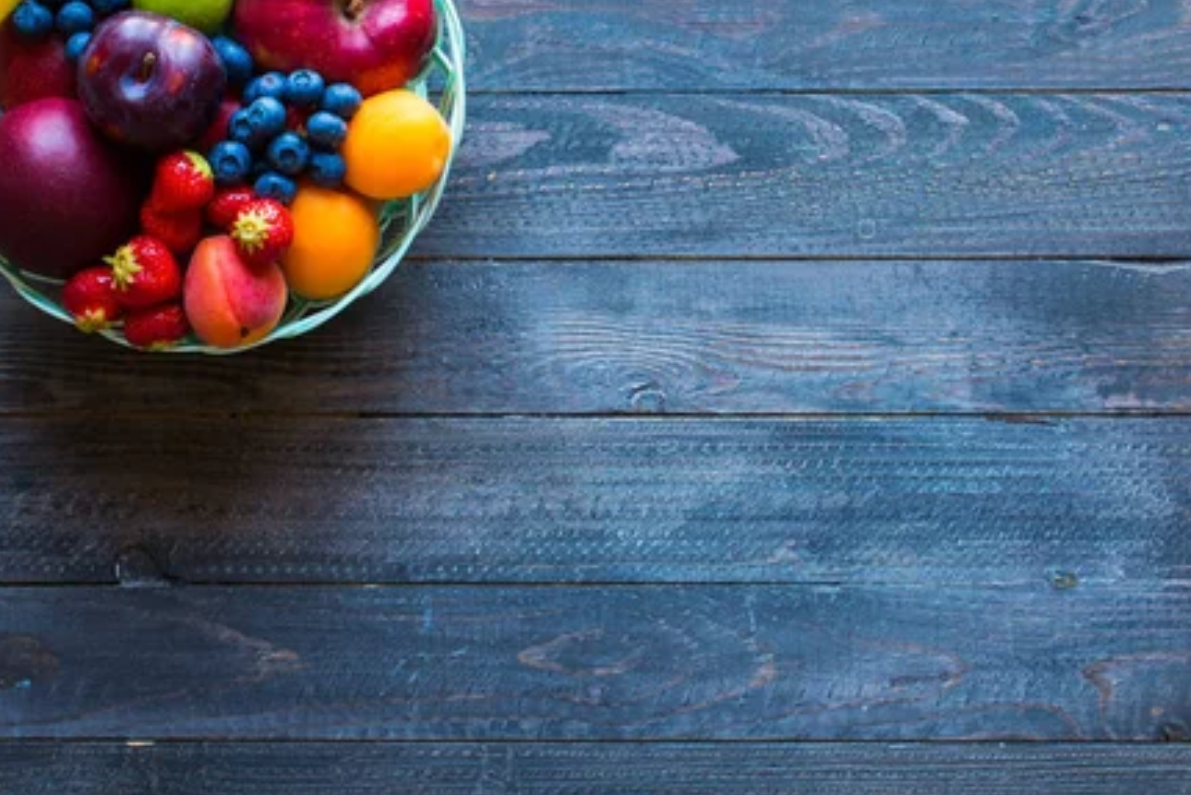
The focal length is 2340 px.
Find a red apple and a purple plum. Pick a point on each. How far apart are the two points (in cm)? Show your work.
Red apple: pixel (336, 6), depth ≈ 92.7 cm
Purple plum: pixel (150, 81), depth ≈ 89.2 cm
Offset across the image ≈ 7.3 cm
Depth offset = 92.7 - 89.2 = 3.5 cm
Distance = √(offset across the image² + depth offset²) = √(7.3² + 3.5²) = 8.1 cm
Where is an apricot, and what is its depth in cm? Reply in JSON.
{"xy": [330, 242], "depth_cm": 93.8}
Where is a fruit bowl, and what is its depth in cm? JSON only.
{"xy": [391, 214], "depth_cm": 99.5}
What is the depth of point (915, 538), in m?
1.057
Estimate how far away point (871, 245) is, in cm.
106.2
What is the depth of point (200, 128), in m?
0.913
